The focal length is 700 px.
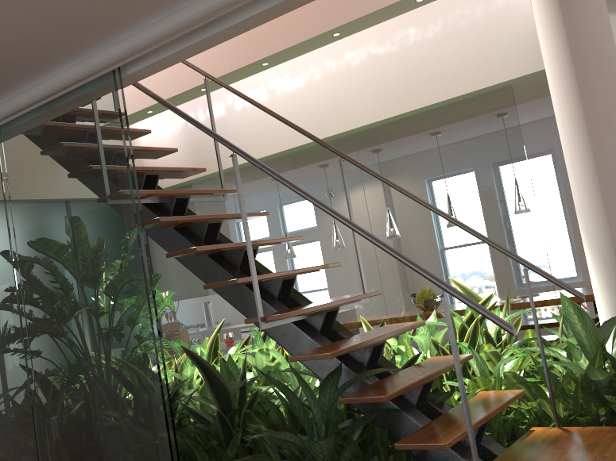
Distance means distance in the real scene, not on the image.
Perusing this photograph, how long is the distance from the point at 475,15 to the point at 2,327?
10.7 feet

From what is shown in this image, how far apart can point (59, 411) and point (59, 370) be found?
0.19 metres

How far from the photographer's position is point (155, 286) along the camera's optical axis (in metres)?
4.58

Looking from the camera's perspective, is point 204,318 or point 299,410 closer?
point 299,410

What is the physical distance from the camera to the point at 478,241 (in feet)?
15.1

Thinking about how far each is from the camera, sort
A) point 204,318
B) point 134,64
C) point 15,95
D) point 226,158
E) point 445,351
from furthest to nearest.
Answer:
point 204,318
point 226,158
point 445,351
point 15,95
point 134,64

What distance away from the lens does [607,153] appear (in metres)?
3.21

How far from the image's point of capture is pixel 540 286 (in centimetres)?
439

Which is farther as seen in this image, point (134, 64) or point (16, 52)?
point (134, 64)

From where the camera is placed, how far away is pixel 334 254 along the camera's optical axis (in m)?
5.27

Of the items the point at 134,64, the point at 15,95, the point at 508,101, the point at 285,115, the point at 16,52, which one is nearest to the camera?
the point at 16,52

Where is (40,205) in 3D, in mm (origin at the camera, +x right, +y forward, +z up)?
(-1229, 3229, 117)

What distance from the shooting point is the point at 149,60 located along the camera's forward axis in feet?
9.33

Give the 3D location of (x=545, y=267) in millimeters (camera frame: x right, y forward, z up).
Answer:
(1461, 4361, -228)

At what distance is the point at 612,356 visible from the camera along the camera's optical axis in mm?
3061

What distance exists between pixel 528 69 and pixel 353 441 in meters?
2.66

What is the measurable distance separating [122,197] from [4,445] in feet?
5.01

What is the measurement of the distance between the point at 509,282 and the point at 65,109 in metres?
2.88

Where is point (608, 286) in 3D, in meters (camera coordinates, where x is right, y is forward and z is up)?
(1.37, 3.24, -0.25)

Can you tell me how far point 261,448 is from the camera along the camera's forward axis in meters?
2.95

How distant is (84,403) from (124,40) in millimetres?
1569

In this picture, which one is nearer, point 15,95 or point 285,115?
point 15,95

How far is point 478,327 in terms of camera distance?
348 centimetres
